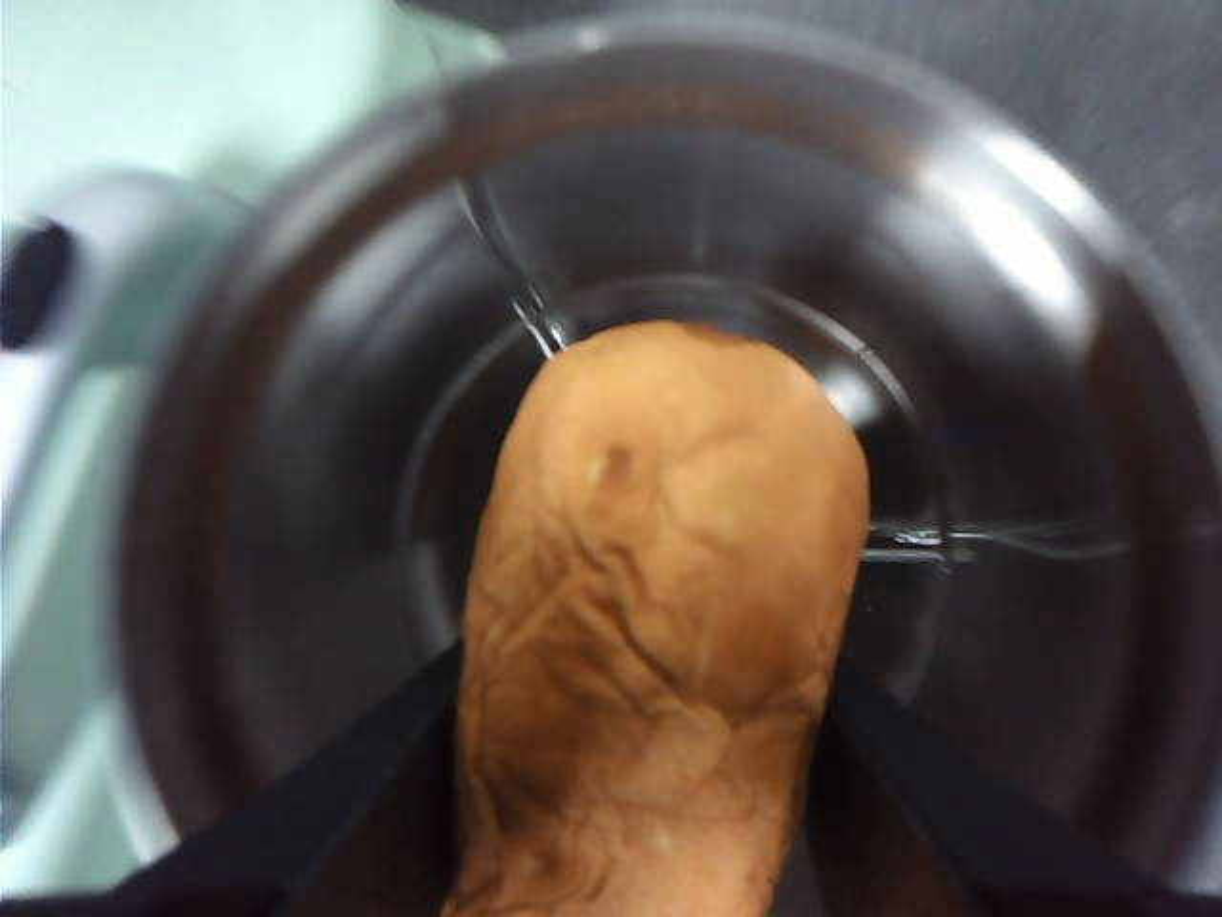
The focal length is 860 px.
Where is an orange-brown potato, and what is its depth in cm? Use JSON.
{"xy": [659, 612], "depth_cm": 8.4}
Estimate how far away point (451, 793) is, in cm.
10.1
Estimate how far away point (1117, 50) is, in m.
0.248
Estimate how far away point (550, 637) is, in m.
0.087
